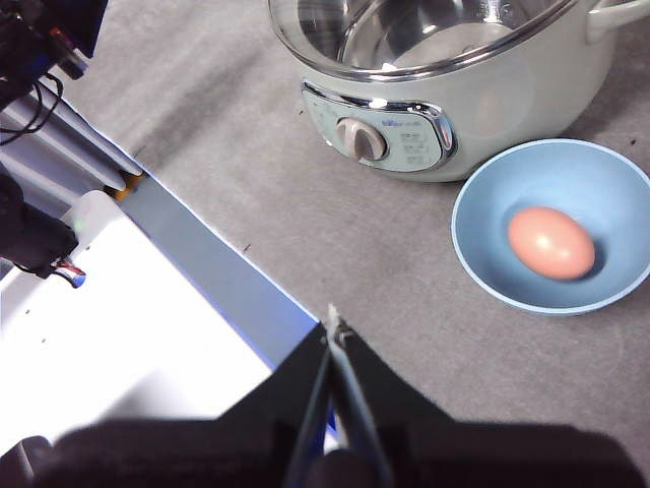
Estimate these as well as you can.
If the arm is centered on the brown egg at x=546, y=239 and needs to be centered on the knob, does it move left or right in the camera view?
left

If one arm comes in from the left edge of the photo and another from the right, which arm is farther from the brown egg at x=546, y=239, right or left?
left

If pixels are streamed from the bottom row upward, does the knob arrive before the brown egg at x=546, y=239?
no

